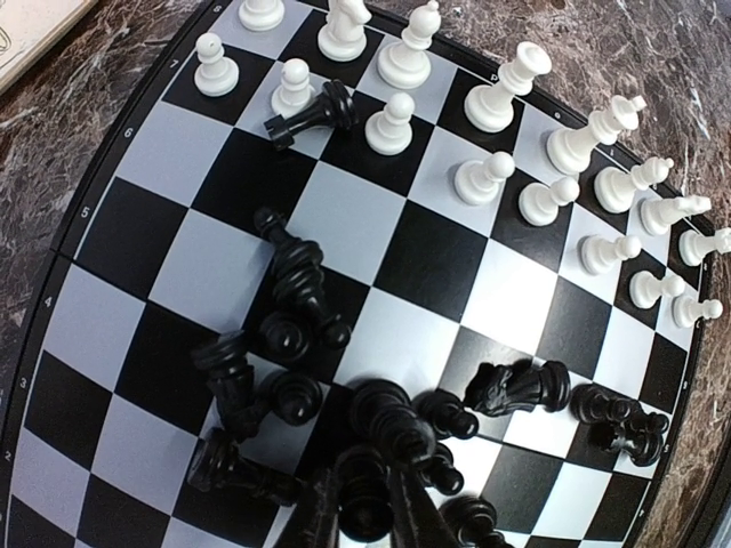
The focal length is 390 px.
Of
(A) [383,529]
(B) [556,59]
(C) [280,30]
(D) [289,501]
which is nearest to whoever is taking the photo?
(A) [383,529]

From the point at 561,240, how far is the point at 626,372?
0.06m

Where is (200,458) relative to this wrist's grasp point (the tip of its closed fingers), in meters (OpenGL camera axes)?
(-0.045, 0.004, -0.001)

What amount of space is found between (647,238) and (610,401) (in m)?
0.08

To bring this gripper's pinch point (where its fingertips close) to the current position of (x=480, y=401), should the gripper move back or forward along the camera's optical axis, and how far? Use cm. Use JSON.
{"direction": "forward", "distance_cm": 2.4}

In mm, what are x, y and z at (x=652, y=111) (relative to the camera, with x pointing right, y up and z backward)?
(182, 101, -178)

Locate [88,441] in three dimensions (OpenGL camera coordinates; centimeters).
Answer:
(-8.9, -5.5, -10.1)

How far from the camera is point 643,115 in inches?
6.90

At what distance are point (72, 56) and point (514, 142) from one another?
0.664 feet

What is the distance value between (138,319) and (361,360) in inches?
2.80

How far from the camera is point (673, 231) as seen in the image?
14.6 centimetres

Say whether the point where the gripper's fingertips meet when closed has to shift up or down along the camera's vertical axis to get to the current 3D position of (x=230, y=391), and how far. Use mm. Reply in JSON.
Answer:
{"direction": "up", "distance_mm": 22}

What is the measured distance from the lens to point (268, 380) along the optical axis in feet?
0.37

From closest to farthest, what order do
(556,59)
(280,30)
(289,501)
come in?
(289,501) → (280,30) → (556,59)

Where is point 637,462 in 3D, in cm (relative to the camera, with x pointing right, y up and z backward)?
(11.4, -7.6, -11.7)

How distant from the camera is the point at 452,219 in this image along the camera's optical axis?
128 millimetres

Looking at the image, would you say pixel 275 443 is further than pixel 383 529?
Yes

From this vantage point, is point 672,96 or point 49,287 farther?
point 672,96

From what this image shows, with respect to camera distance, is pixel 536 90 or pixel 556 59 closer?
pixel 536 90

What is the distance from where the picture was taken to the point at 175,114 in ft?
0.39

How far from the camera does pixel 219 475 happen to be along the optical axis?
0.305 ft

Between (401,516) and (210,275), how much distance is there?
0.281 ft

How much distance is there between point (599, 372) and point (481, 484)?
0.06 meters

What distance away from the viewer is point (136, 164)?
115 millimetres

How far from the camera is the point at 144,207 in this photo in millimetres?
114

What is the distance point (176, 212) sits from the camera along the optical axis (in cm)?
11.5

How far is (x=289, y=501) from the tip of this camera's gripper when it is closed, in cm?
2.7
